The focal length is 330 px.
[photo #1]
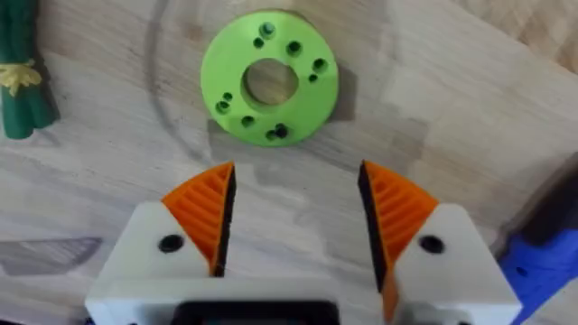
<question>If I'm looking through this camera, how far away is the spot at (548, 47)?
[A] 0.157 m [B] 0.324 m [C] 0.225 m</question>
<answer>C</answer>
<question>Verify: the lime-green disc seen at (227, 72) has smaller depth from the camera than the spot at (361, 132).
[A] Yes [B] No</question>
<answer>A</answer>
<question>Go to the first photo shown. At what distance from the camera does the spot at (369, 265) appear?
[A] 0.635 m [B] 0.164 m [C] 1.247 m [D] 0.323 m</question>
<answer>D</answer>
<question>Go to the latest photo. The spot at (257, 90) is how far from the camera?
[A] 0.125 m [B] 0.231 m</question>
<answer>B</answer>
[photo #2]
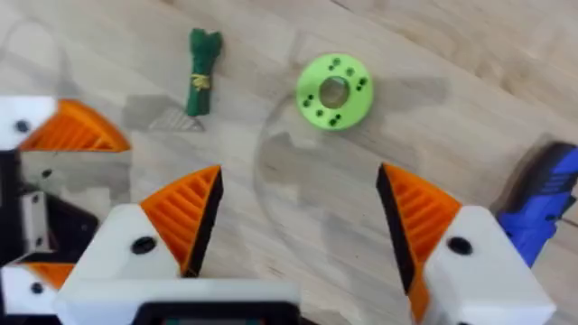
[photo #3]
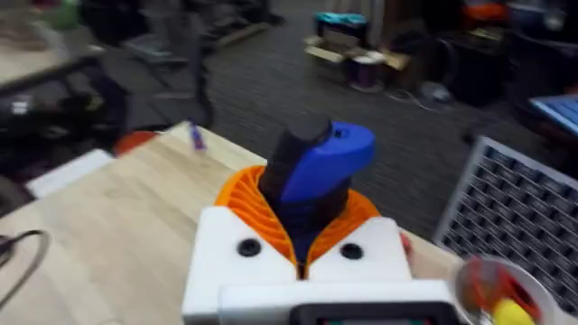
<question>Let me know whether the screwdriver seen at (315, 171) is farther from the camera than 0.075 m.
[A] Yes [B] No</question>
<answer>A</answer>
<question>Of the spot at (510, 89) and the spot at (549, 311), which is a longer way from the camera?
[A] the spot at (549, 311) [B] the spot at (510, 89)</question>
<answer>B</answer>
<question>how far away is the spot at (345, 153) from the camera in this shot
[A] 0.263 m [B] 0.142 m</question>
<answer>B</answer>
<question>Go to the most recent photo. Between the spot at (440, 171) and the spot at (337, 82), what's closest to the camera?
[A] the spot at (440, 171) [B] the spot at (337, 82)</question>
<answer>A</answer>
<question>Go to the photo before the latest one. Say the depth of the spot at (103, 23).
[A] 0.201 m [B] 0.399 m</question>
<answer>B</answer>
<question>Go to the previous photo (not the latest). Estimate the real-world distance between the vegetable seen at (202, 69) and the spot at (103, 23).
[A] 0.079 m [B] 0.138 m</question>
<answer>B</answer>
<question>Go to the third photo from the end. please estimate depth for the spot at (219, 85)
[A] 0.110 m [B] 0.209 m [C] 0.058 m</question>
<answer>B</answer>
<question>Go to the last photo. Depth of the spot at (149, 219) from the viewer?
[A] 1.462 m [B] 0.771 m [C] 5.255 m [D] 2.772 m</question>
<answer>B</answer>
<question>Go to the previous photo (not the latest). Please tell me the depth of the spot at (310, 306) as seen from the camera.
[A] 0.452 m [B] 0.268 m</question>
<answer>A</answer>
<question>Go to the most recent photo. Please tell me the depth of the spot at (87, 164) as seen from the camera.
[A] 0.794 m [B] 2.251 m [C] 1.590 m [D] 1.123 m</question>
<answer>D</answer>
